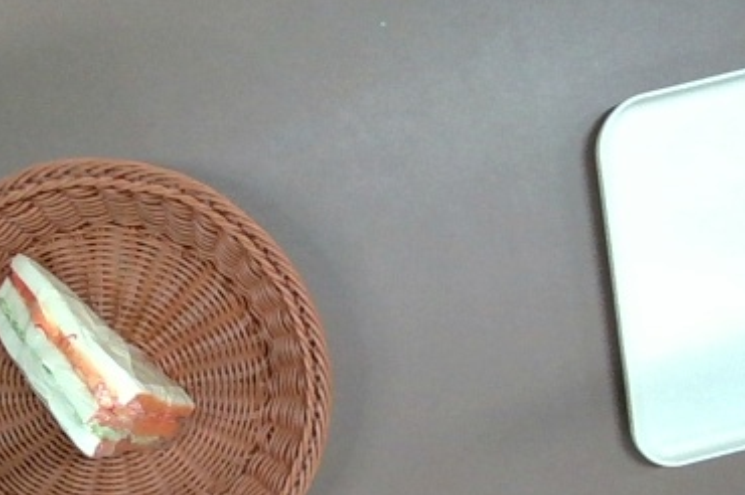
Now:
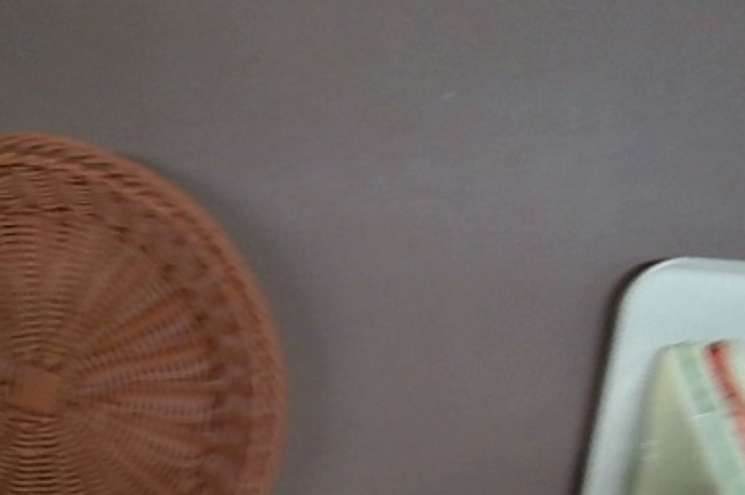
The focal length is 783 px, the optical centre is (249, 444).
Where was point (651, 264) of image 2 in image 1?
[611, 111]
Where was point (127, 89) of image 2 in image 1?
[109, 109]
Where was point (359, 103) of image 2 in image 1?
[307, 56]
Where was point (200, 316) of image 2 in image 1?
[226, 281]
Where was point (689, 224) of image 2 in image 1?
[635, 63]
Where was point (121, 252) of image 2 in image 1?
[144, 247]
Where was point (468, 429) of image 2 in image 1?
[495, 311]
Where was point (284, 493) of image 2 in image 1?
[348, 419]
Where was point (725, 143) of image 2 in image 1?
out of view
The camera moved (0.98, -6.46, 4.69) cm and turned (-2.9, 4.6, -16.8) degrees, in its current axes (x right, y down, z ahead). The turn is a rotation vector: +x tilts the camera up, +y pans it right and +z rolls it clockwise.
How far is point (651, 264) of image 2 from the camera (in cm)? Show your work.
In image 1: (611, 111)
Lens distortion: small
Without the rotation = (611, 111) rotated by (2.9, -4.6, 16.8) degrees = (628, 186)
Shift in y = 186 - 264 = -78 px
Pixels from centre = 186 - 444 = -258 px
Depth = (focal length * move down - pixels from centre * move ahead) / shift = (783 * (-6.46) - (-258) * 4.69) / (-78) = (-5058.18 - (-1210.02)) / (-78) = -3848.16 / (-78) = 49.3 cm
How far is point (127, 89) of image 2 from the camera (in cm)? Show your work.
In image 1: (109, 109)
Lens distortion: small
Without the rotation = (109, 109) rotated by (2.9, -4.6, 16.8) degrees = (153, 20)
Shift in y = 20 - 89 = -69 px
Pixels from centre = 20 - 444 = -424 px
Depth = (focal length * move down - pixels from centre * move ahead) / shift = (783 * (-6.46) - (-424) * 4.69) / (-69) = (-5058.18 - (-1988.56)) / (-69) = -3069.62 / (-69) = 44.5 cm
